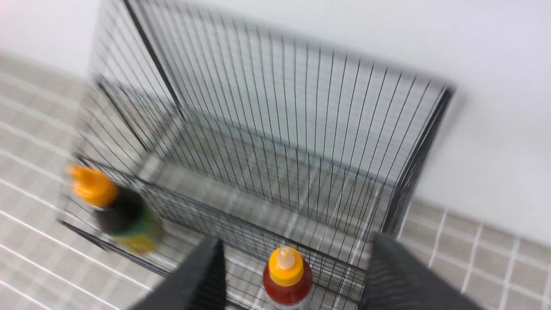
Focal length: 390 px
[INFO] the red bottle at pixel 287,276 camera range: 14 in
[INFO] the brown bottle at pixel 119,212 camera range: 18 in
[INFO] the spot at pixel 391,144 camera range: 20 in
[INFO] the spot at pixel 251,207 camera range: 24 in
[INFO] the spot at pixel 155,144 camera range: 26 in
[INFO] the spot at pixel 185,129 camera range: 26 in
